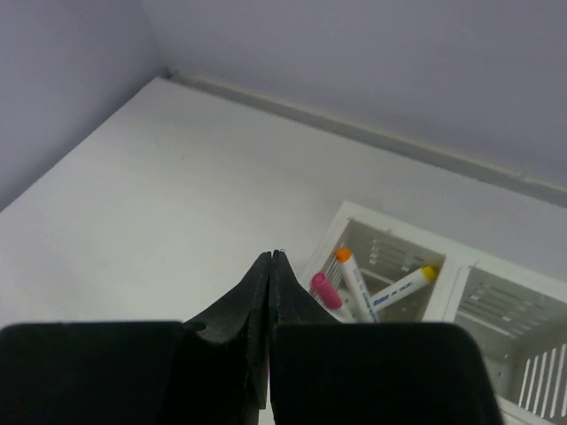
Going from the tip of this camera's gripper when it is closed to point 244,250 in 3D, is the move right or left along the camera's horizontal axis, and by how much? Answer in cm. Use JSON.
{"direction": "left", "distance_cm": 4.3}

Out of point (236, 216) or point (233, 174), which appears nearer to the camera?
point (236, 216)

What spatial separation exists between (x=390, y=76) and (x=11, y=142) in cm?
53.5

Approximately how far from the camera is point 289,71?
1.760 ft

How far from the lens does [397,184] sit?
17.66 inches

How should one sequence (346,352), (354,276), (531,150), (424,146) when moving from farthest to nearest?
(424,146) → (531,150) → (354,276) → (346,352)

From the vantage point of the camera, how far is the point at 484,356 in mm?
319

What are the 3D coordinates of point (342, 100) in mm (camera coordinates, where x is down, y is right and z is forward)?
(-172, 86, 525)

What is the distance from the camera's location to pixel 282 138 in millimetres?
522

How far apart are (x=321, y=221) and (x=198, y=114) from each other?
294 mm

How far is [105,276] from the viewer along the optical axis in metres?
0.415

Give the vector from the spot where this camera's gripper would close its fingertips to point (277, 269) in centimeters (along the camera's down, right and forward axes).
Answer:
(0.0, 0.3, -2.8)

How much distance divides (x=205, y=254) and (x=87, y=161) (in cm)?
27.5

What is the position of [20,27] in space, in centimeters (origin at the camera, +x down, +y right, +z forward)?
(-24.6, -34.8, 45.7)

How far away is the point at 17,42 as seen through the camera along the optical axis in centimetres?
45.9

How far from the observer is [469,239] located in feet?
1.287

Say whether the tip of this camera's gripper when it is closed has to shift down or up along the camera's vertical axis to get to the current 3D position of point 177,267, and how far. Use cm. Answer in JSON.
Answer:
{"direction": "down", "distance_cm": 4.3}

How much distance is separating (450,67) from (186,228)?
1.217ft

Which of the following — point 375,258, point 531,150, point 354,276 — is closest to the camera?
point 354,276

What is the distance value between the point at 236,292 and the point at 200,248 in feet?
1.104

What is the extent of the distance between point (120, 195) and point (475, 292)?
0.446 metres

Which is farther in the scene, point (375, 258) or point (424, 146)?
point (424, 146)

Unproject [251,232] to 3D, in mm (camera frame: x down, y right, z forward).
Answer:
(21, -42, 430)

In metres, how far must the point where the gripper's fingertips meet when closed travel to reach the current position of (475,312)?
0.212

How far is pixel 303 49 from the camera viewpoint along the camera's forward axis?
49.2 centimetres

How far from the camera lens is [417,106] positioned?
1.526ft

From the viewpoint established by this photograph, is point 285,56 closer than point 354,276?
No
